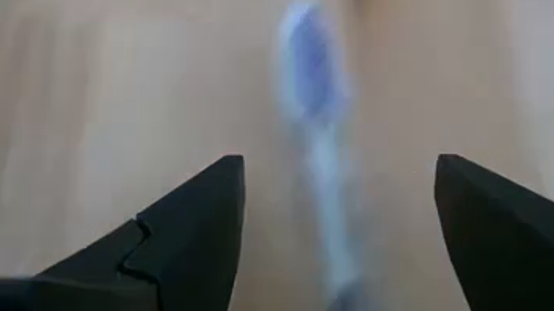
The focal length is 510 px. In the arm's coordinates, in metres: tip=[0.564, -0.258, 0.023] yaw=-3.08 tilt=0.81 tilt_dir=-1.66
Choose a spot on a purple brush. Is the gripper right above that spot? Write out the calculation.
Purple brush: at (325, 173)
Where the gripper would land: (325, 186)
Offset right in the picture ≈ 0.000 m
Offset up in the picture ≈ 0.003 m
Picture right, in the arm's axes = (cos(yaw), sin(yaw)) = (cos(-3.08), sin(-3.08)) = (-0.998, -0.062)
Picture up, in the arm's axes = (-sin(yaw), cos(yaw)) = (0.062, -0.998)
Move = offset right × picture right + offset up × picture up = 0.000 × (-0.998, -0.062) + 0.003 × (0.062, -0.998) = (0.000, -0.003) m
New position = tip + move = (0.564, -0.258) + (0.000, -0.003) = (0.564, -0.261) m
Length of the move = √(0.000² + (-0.003)²) = 0.003 m
Lined up (within 0.02 m)? 0.003 < 0.02, so yes
